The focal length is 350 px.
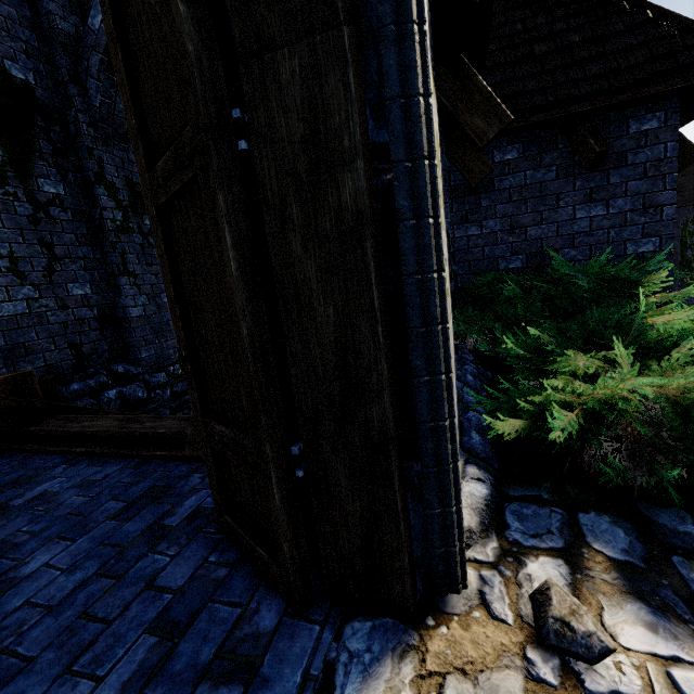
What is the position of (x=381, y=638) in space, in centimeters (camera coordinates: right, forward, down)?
(13, 132, 111)

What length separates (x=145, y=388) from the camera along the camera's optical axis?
6.15 m

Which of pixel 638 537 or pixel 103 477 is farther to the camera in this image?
pixel 103 477

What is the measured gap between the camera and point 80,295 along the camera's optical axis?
5.59 meters

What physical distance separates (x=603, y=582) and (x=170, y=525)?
2247 mm

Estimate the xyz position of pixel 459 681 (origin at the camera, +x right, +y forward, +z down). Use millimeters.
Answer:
(373, 1153, 1112)

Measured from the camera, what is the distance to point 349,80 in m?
1.00

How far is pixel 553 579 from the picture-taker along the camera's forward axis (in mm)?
1372

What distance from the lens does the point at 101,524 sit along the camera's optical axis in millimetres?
2223

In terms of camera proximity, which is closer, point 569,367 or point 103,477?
point 569,367

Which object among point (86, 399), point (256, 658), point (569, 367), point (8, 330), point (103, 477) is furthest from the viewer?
point (86, 399)

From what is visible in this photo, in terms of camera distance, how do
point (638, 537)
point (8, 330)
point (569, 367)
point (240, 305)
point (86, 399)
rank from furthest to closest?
point (86, 399), point (8, 330), point (569, 367), point (638, 537), point (240, 305)

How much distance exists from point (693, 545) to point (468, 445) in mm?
1125

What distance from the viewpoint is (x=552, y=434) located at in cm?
170

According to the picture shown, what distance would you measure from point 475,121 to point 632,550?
298 centimetres

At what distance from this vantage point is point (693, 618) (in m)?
1.32

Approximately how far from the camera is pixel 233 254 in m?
1.13

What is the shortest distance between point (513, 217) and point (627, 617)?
192 inches

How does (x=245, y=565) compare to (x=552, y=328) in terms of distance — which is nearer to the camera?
(x=245, y=565)

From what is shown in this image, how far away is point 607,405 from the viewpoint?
1.95 metres

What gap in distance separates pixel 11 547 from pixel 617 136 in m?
7.16

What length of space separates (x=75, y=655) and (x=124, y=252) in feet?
20.2

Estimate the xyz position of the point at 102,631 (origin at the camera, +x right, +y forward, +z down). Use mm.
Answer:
(-1042, 1479, 1213)
